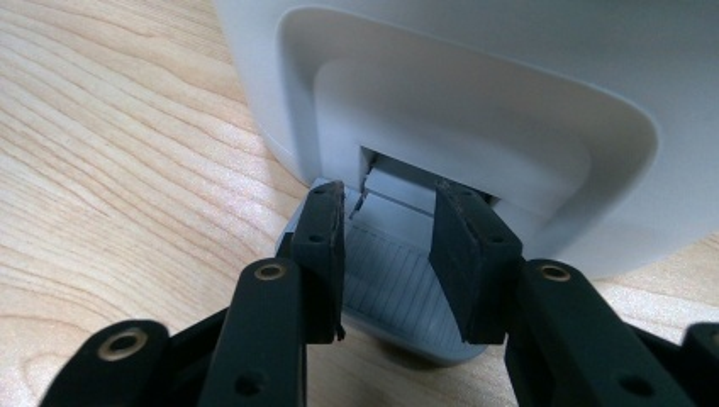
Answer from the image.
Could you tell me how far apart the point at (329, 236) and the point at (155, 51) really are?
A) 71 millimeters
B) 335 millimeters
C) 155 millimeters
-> C
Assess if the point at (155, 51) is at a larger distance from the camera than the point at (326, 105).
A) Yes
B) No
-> A
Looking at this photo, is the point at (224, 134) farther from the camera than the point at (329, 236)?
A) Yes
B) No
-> A
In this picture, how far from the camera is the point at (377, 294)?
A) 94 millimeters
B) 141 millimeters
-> A
